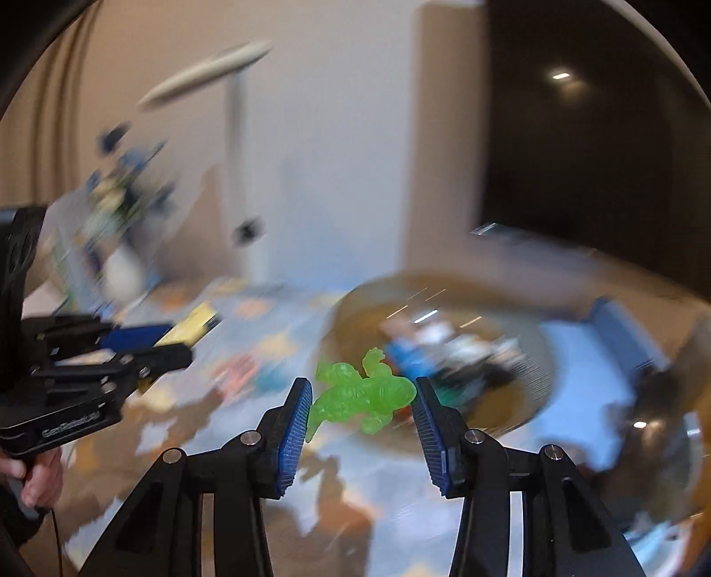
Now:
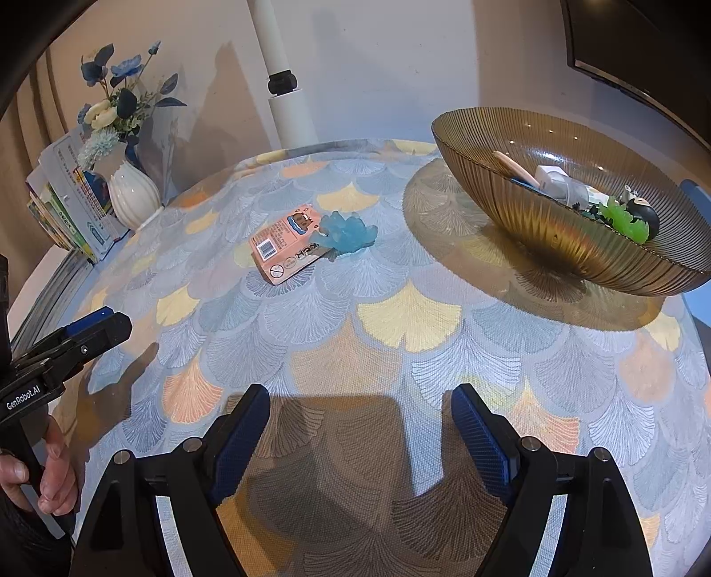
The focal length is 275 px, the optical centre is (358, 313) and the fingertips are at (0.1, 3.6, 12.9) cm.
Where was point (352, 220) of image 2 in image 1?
[281, 367]
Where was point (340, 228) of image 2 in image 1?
[269, 377]
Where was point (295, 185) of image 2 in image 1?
[246, 324]
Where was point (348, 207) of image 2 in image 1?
[281, 352]
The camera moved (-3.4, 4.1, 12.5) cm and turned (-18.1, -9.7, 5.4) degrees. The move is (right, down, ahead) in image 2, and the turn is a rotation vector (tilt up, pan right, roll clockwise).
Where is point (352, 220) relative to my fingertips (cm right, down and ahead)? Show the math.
Same point in image 1: (281, 367)
Lens distortion: too large to triangulate
Depth: about 17.7 cm
Right of the camera: about -0.4 cm
Down from the camera: about -6.3 cm
From the fingertips = (right, down, depth) - fingertips = (-0.4, -6.3, 17.7) - (0.1, 3.6, 12.9) = (-0.5, -9.9, 4.8) cm
Between the fingers? no
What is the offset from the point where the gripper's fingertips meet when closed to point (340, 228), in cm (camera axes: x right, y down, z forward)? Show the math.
Same point in image 1: (269, 377)
Lens distortion: too large to triangulate
Depth: about 17.6 cm
Right of the camera: about -1.2 cm
Down from the camera: about -5.7 cm
From the fingertips = (right, down, depth) - fingertips = (-1.2, -5.7, 17.6) - (0.1, 3.6, 12.9) = (-1.3, -9.3, 4.7) cm
Between the fingers? no
